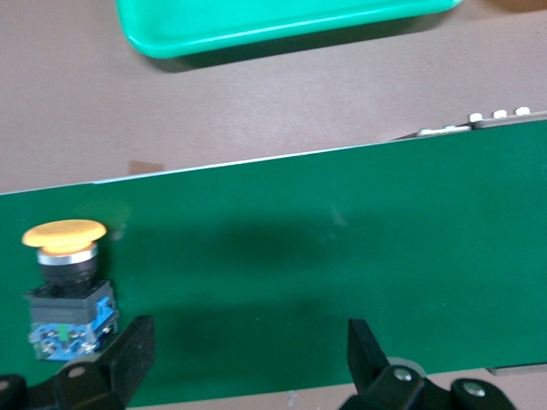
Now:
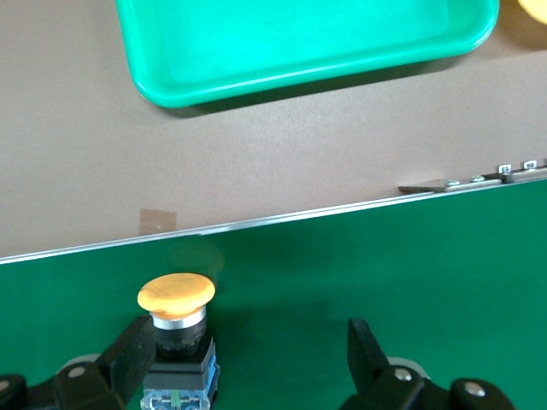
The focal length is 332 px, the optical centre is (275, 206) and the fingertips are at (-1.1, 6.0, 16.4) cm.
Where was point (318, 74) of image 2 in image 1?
[302, 28]
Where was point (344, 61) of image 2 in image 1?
[329, 16]
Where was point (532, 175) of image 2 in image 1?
[499, 121]
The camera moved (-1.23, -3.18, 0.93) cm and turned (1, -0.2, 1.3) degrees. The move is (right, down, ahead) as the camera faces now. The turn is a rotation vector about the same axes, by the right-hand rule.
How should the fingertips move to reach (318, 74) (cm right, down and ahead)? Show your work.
In image 1: (302, 28)
Lens distortion: small
Corrected for the turn = (302, 28) rotated by (-1, 0.2, -1.3) degrees = (299, 35)
Shift in y = 35 - 74 = -39 px
Pixels from centre = 35 - 206 = -171 px
Depth = (focal length * move down - pixels from centre * move ahead) / shift = (332 * (-3.18) - (-171) * 0.93) / (-39) = (-1055.76 - (-159.03)) / (-39) = -896.73 / (-39) = 23.0 cm
Right of the camera = (x - centre x) * depth / focal length = (318 - 275) * 23.0 / 332 = 3.0 cm
Down from the camera = (y - centre y) * depth / focal length = (74 - 206) * 23.0 / 332 = -9.1 cm
From the fingertips = (right, down, depth) - fingertips = (3.0, -9.1, 23.0) - (-1.1, 6.0, 16.4) = (4.1, -15.1, 6.6) cm
Between the fingers? no
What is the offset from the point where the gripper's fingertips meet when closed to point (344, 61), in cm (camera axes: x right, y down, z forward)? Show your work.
In image 1: (329, 16)
Lens distortion: small
Corrected for the turn = (329, 16) rotated by (-1, 0.2, -1.3) degrees = (325, 22)
Shift in y = 22 - 61 = -39 px
Pixels from centre = 22 - 206 = -184 px
Depth = (focal length * move down - pixels from centre * move ahead) / shift = (332 * (-3.18) - (-184) * 0.93) / (-39) = (-1055.76 - (-171.12)) / (-39) = -884.64 / (-39) = 22.7 cm
Right of the camera ~ 4.8 cm
Down from the camera ~ -10.1 cm
From the fingertips = (right, down, depth) - fingertips = (4.8, -10.1, 22.7) - (-1.1, 6.0, 16.4) = (5.9, -16.1, 6.3) cm
Between the fingers? no
